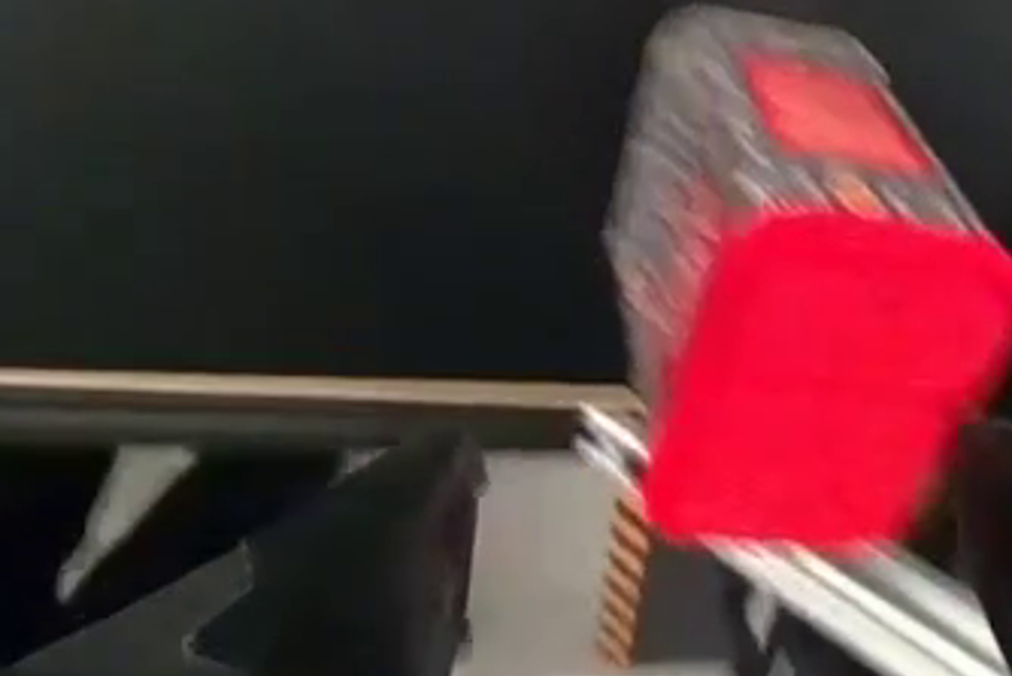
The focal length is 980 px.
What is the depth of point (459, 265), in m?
0.223
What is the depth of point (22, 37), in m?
0.184
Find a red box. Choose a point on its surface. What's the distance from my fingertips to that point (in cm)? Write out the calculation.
Where the fingertips would meet: pixel (730, 458), depth ≈ 10.9 cm
Red box: pixel (816, 322), depth ≈ 13.6 cm
Forward = object depth - fingertip depth = 13.6 - 10.9 = 2.7 cm
Right of the fingertips ≈ 1.5 cm
Down from the fingertips ≈ -1.4 cm
Straight-line distance = sqrt(forward^2 + right^2 + down^2) = sqrt(2.7^2 + 1.5^2 + (-1.4)^2) = 3.4 cm
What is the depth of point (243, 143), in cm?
20.0
